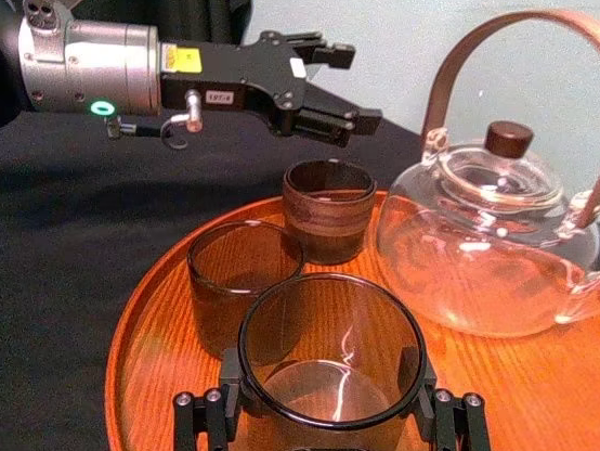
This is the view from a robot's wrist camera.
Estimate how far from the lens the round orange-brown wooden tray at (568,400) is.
About 23.5 centimeters.
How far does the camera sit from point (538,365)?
The depth is 25.4 centimeters.
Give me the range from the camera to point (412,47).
Roughly 57.2 centimeters.
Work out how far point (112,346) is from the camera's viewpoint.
Depth: 24.0 centimeters.
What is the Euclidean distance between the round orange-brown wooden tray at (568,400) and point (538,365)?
About 2.5 centimeters.
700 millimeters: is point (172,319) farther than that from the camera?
no
